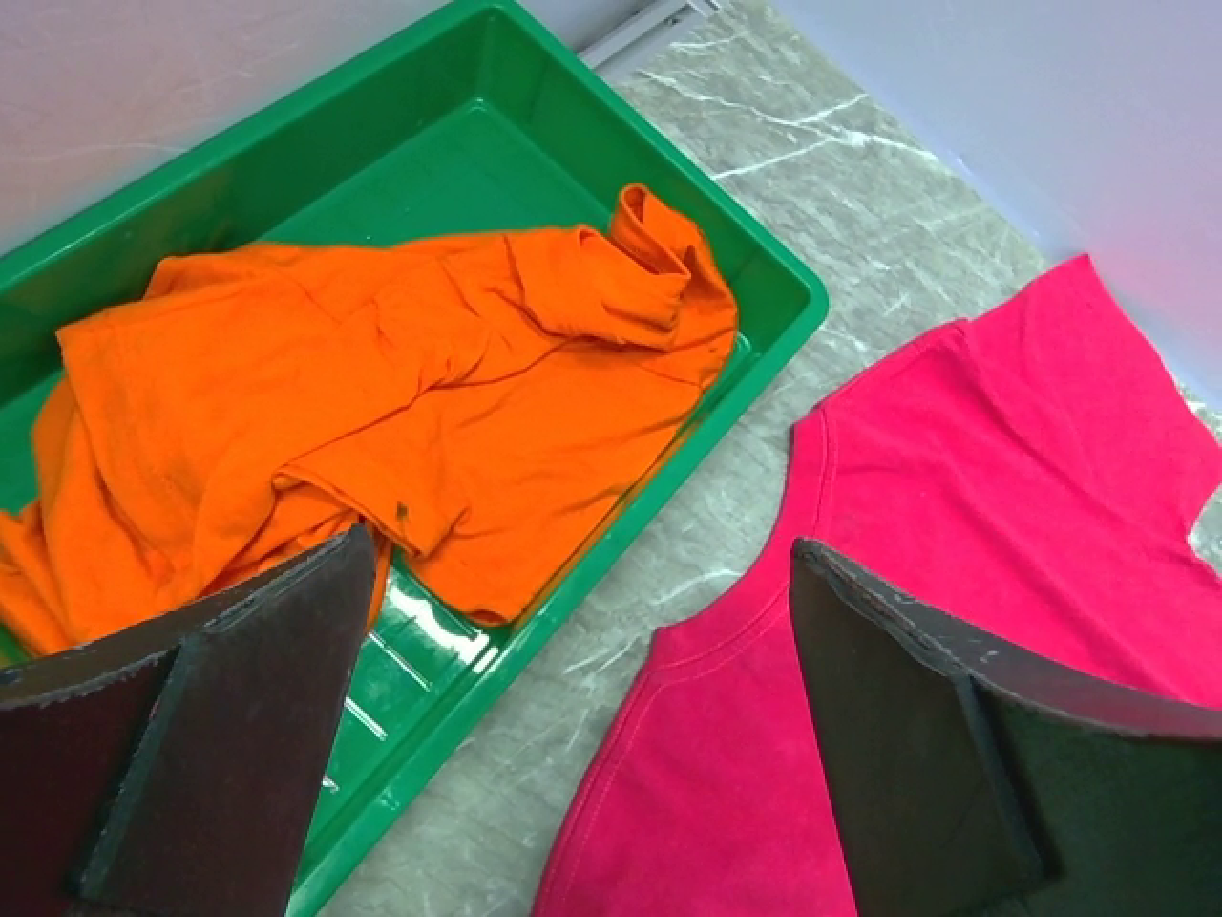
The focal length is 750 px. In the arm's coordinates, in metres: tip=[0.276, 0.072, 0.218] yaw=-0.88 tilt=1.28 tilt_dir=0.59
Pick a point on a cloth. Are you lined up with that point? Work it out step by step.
Cloth: at (464, 392)
Going straight down, the gripper lands at: (451, 663)
Gap right in the image ≈ -0.007 m
Gap up in the image ≈ 0.120 m
Image right, in the arm's axes = (cos(yaw), sin(yaw)) = (cos(-0.88), sin(-0.88)) = (0.637, -0.771)
Image up, in the arm's axes = (-sin(yaw), cos(yaw)) = (0.771, 0.637)
Move = gap right × image right + gap up × image up = -0.007 × (0.637, -0.771) + 0.120 × (0.771, 0.637) = (0.088, 0.082) m
Goal = tip + move = (0.276, 0.072) + (0.088, 0.082) = (0.364, 0.154) m
Length of the move = √(0.088² + 0.082²) = 0.120 m
Lined up (within 0.02 m)? 0.120 ≥ 0.02, so no
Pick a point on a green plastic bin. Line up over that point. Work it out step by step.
Green plastic bin: at (464, 125)
Going straight down, the gripper lands at: (451, 663)
Gap right in the image ≈ -0.020 m
Gap up in the image ≈ 0.296 m
Image right, in the arm's axes = (cos(yaw), sin(yaw)) = (cos(-0.88), sin(-0.88)) = (0.637, -0.771)
Image up, in the arm's axes = (-sin(yaw), cos(yaw)) = (0.771, 0.637)
Move = gap right × image right + gap up × image up = -0.020 × (0.637, -0.771) + 0.296 × (0.771, 0.637) = (0.215, 0.204) m
Goal = tip + move = (0.276, 0.072) + (0.215, 0.204) = (0.491, 0.276) m
Length of the move = √(0.215² + 0.204²) = 0.296 m
Lined up before moving (within 0.02 m)? 0.296 ≥ 0.02, so no
